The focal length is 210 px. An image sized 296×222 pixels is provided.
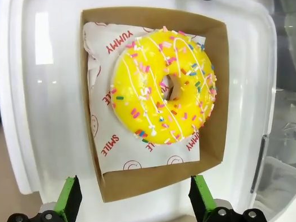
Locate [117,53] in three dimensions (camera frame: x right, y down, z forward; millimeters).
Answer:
(-24, -45, 155)

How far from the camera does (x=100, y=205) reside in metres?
0.18

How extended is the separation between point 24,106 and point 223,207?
0.487ft

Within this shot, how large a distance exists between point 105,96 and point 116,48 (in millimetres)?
39

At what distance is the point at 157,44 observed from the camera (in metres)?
0.15

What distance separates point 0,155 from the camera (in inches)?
5.51

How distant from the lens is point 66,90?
6.02 inches

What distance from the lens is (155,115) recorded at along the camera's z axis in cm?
15.3

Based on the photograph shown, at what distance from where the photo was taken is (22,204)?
0.15m

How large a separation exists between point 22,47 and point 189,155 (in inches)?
6.72

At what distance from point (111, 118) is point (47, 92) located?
0.06m

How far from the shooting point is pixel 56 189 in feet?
0.52

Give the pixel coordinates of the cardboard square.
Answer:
(154,186)

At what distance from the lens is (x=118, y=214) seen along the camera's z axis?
0.603 feet

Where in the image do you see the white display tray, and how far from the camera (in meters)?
(35, 118), 0.147 meters

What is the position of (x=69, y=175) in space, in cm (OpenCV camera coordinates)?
(-6.7, 5.5, 16.2)
